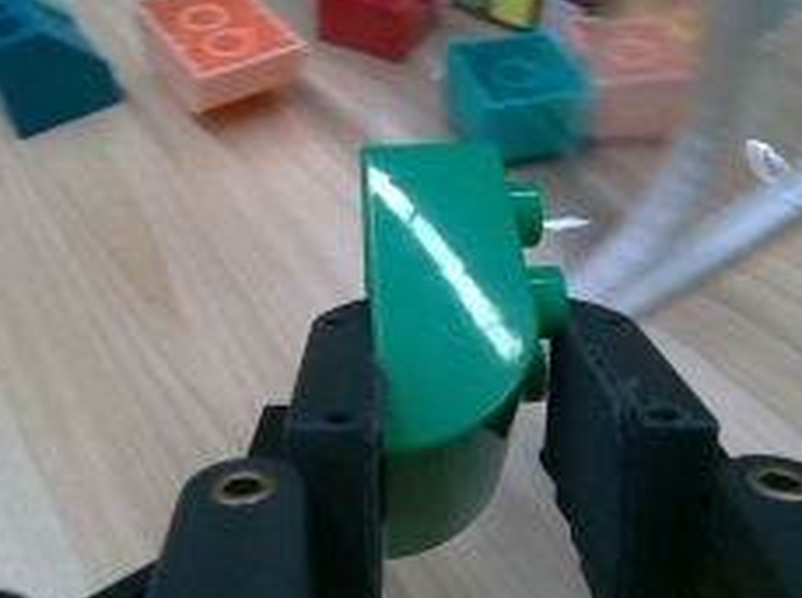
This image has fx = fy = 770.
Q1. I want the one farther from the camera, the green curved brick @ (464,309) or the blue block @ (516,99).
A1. The blue block is farther.

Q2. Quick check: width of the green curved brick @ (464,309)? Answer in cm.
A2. About 1.9 centimeters, judging by the image.

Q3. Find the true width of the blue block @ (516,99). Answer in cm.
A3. About 3.9 centimeters across.

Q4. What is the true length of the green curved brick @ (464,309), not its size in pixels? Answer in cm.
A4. Best guess, 5.1 centimeters.

